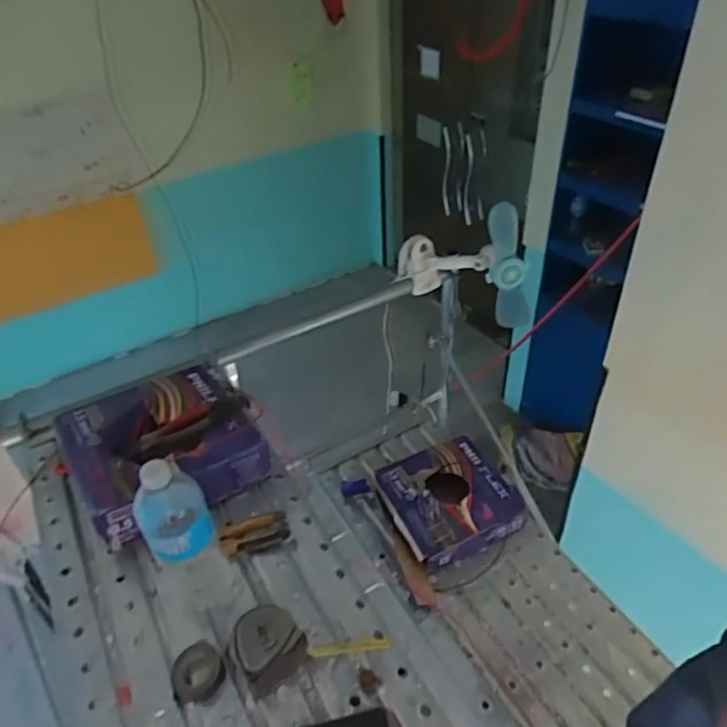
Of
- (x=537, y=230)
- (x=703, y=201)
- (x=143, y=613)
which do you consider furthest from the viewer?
(x=537, y=230)

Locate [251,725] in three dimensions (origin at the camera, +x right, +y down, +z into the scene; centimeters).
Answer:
(-13.0, 42.0, 67.9)

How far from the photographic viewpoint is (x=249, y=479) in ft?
3.021

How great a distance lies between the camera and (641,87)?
2217mm

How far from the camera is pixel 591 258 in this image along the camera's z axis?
107.33 inches

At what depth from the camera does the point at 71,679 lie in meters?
0.742

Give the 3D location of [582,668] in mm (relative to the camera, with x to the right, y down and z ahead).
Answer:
(417, 581, 1113)

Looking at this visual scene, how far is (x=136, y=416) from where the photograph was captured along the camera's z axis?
3.232ft

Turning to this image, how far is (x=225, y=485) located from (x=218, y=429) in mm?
92

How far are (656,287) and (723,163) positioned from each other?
267 millimetres

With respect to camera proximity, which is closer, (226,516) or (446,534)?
(226,516)

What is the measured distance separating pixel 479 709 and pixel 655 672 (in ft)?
1.132

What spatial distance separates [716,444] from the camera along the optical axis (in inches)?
43.45

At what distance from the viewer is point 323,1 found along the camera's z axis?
241.6 centimetres

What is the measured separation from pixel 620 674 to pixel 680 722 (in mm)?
378

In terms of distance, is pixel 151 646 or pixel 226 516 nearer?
pixel 151 646

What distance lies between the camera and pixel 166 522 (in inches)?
26.05

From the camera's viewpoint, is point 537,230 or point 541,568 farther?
point 537,230

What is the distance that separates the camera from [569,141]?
2.325 m

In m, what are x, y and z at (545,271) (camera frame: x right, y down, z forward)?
(0.834, -0.420, 2.679)

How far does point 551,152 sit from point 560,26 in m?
0.557

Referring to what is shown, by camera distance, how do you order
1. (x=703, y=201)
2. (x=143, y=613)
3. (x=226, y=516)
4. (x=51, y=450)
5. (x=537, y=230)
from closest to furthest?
1. (x=143, y=613)
2. (x=226, y=516)
3. (x=51, y=450)
4. (x=703, y=201)
5. (x=537, y=230)

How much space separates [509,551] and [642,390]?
1.589 feet
